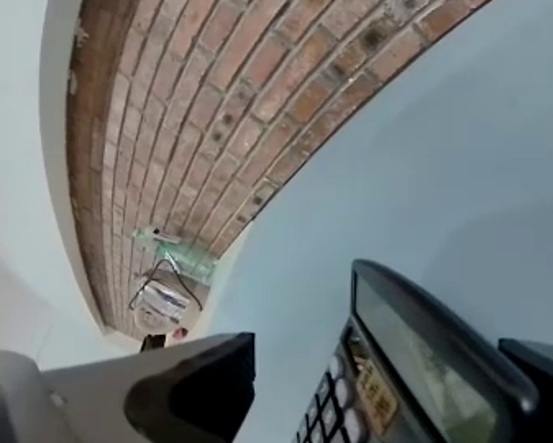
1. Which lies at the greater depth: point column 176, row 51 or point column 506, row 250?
Point column 176, row 51.
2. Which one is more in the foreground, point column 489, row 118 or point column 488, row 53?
Point column 489, row 118.
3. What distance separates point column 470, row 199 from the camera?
5 inches.
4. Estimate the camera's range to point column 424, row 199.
7 inches.
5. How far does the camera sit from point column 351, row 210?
11 inches.
